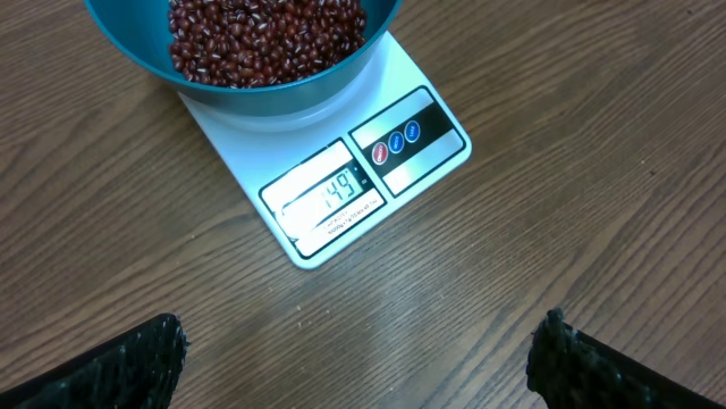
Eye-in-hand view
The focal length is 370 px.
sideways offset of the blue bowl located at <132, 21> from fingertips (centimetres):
left 13.0
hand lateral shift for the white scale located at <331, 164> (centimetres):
left 2.2
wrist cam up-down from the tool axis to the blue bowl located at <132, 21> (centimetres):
up 7.5
